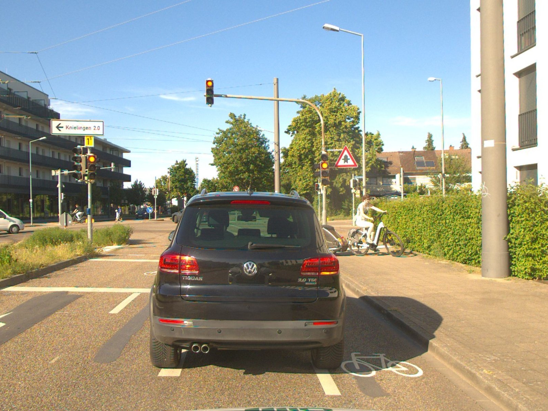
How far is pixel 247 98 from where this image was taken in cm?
1954

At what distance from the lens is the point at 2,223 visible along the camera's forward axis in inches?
1362

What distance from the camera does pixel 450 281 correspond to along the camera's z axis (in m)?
10.6

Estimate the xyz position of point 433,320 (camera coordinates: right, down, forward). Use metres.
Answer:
(2.03, 1.40, 7.14)

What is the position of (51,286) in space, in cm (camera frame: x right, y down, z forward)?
(-420, 146, 1033)

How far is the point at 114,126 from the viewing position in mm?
19457

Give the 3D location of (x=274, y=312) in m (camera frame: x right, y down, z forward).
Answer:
(0.00, 0.87, 4.68)

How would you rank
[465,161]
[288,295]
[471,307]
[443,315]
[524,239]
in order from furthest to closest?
[465,161], [524,239], [471,307], [443,315], [288,295]

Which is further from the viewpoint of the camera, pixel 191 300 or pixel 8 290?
pixel 8 290

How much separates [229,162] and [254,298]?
6347 centimetres

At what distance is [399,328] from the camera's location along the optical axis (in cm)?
717

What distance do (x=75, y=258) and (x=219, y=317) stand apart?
11.2 meters

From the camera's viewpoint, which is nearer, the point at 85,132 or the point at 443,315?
the point at 443,315

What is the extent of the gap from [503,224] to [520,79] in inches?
354

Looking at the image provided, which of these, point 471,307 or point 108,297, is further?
point 108,297

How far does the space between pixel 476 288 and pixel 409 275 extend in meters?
2.02

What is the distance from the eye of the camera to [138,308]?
27.3 ft

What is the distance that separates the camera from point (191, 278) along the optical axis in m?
4.56

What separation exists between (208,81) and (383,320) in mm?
13321

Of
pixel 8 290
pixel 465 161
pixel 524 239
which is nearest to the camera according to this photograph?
pixel 8 290

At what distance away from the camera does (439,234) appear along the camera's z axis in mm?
14963

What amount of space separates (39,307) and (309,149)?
42.1 m

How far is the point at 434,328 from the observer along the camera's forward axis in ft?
22.0
